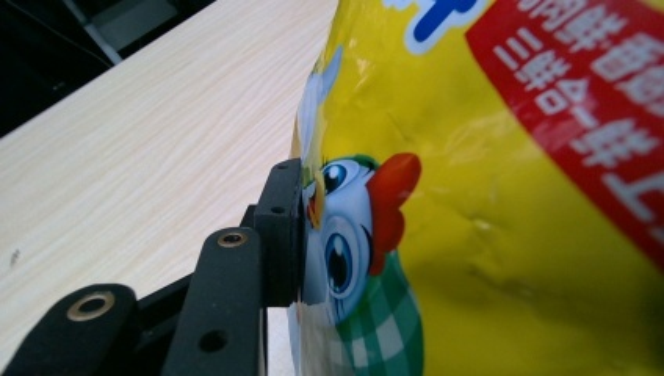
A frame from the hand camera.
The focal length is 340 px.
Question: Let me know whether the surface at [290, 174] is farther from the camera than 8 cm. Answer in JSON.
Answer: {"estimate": true}

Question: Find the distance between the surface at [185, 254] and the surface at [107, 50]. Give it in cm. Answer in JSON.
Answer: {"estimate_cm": 150.8}

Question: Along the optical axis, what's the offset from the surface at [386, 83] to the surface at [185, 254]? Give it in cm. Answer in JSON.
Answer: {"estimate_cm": 16.6}

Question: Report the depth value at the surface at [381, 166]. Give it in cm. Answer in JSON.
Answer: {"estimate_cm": 6.2}

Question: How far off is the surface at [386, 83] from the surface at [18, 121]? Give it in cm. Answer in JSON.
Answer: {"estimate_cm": 193.5}

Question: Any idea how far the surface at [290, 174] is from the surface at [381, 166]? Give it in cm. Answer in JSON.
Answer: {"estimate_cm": 4.9}

